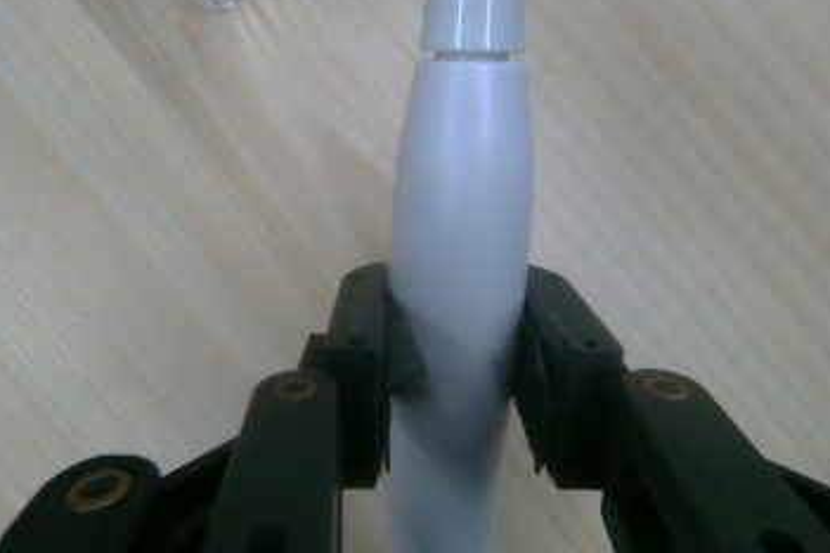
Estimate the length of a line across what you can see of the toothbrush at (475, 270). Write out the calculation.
True size ≈ 2.3 cm
Edges: (391, 264), (526, 274)
Size in the image = sqrt((526 - 391)^2 + (274 - 264)^2) = 135 px
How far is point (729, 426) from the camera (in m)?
0.061
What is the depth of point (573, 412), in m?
0.075
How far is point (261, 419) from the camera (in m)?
0.063
